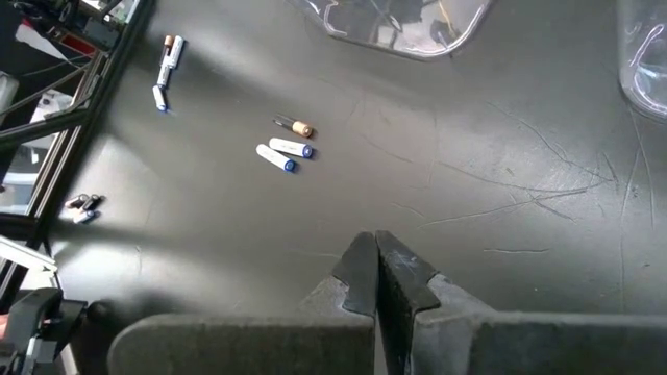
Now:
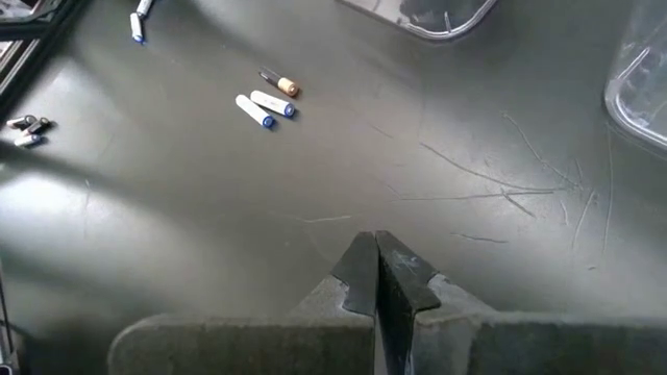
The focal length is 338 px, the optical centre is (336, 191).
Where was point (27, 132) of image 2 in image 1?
[82, 210]
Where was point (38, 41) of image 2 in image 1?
[80, 127]
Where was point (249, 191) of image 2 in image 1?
[283, 234]
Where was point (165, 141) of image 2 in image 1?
[200, 198]
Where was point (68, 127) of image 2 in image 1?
[115, 199]
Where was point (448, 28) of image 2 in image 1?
[444, 45]
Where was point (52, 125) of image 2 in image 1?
[102, 199]
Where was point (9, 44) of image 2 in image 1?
[57, 135]
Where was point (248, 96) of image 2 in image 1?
[267, 144]
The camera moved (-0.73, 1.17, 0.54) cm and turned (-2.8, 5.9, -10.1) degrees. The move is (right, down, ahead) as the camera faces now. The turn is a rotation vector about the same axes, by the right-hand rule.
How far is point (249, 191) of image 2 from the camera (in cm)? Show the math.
Match in image 1: (283, 234)
Lens distortion: small
With the camera's turn undone = (283, 234) rotated by (2.8, -5.9, 10.1) degrees = (242, 205)
Parallax in y = 205 - 191 = 14 px
Pixels from centre = 205 - 191 = 14 px
Depth = (focal length * move down - pixels from centre * move ahead) / parallax = (338 * 1.17 - 14 * 0.54) / 14 = (395.46 - 7.56) / 14 = 387.9 / 14 = 27.7 cm
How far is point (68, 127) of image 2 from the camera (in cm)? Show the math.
Match in image 1: (115, 199)
Lens distortion: small
With the camera's turn undone = (115, 199) rotated by (2.8, -5.9, 10.1) degrees = (65, 137)
Parallax in y = 137 - 127 = 10 px
Pixels from centre = 137 - 191 = -54 px
Depth = (focal length * move down - pixels from centre * move ahead) / parallax = (338 * 1.17 - (-54) * 0.54) / 10 = (395.46 - (-29.16)) / 10 = 424.62 / 10 = 42.5 cm
